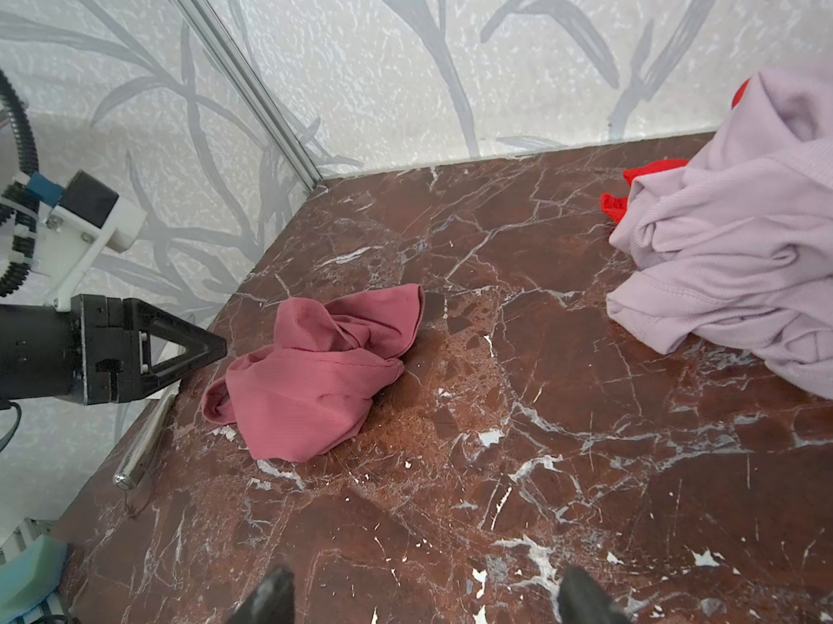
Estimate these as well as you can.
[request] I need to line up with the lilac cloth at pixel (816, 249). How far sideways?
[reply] right by 20.3 centimetres
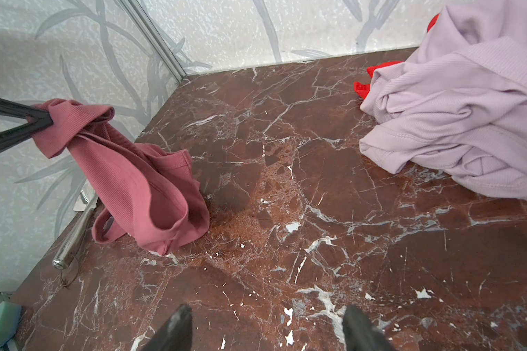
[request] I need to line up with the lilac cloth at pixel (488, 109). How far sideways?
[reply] right by 19.2 centimetres
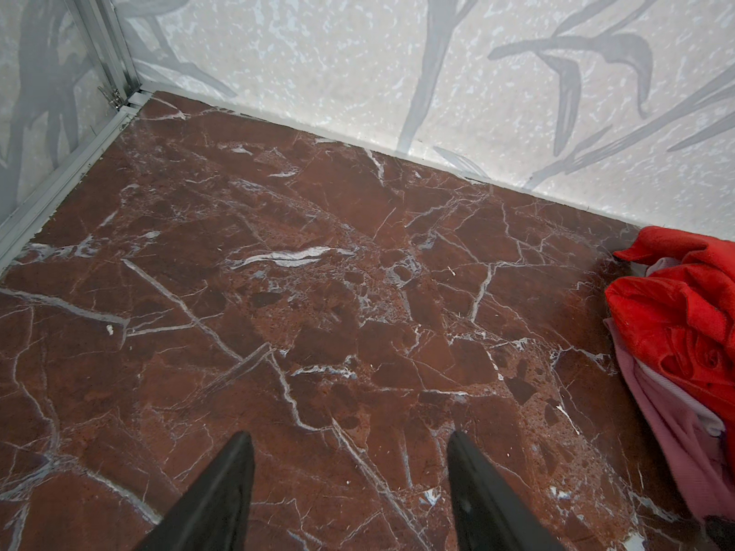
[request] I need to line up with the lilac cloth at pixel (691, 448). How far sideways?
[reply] right by 31.7 centimetres
